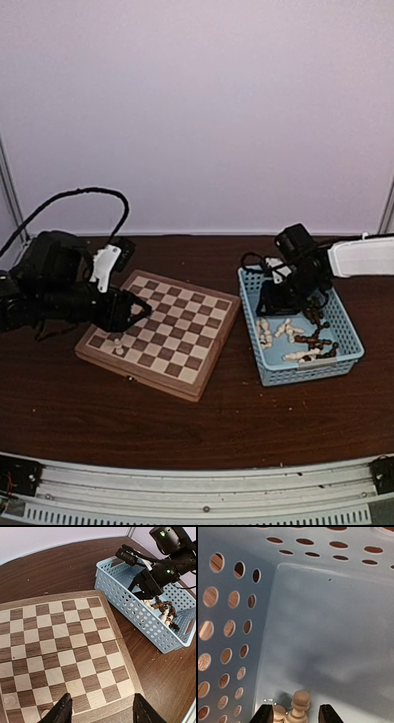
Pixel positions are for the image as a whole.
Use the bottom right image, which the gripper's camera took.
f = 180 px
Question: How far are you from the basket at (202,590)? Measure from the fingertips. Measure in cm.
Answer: approx. 8.2 cm

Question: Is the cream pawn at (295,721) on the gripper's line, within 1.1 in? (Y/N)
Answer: Y

